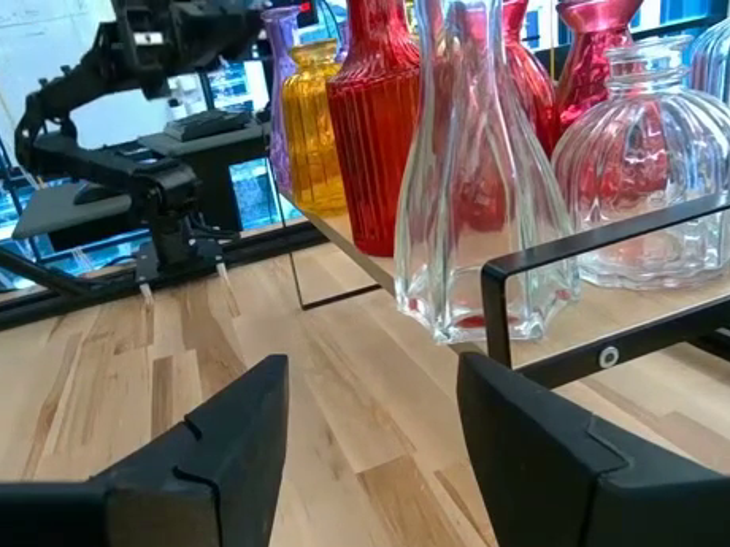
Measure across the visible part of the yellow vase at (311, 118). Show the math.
Actual size ~ 11.2 cm
Edge pixels: (308, 44), (316, 213)
Size in pixels = sqrt((316 - 308)**2 + (213 - 44)**2) = 169 px
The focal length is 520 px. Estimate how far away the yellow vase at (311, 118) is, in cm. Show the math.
Depth = focal length * actual size / size in pixels = 520 * 11.2 / 169 = 34.5 cm
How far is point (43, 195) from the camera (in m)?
1.337
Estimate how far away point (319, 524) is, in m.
0.301
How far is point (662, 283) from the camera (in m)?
0.177
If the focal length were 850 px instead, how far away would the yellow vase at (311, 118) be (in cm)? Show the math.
Depth = focal length * actual size / size in pixels = 850 * 11.2 / 169 = 56.3 cm
